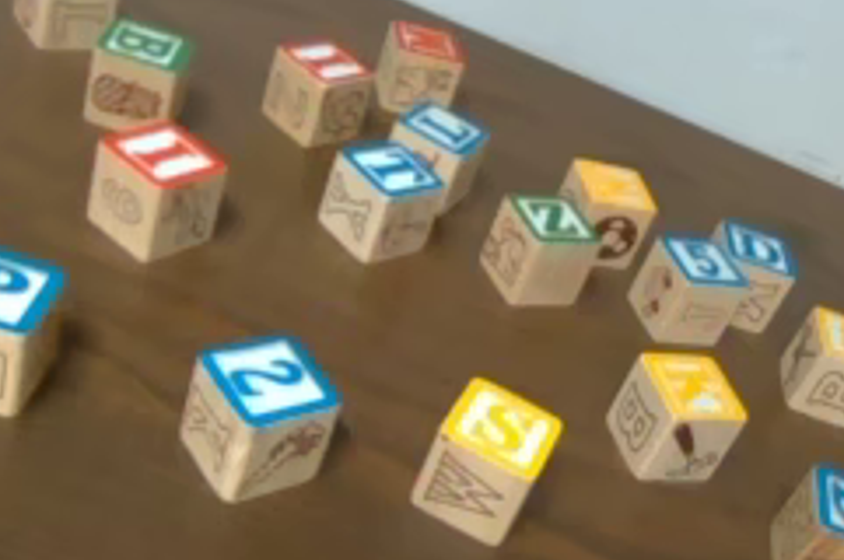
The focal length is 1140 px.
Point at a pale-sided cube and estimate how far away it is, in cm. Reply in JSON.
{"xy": [264, 400], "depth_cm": 29.7}
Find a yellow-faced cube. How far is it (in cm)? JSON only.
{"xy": [499, 435], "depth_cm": 31.9}
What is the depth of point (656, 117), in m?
0.602
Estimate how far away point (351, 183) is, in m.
0.398
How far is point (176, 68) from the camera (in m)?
0.406
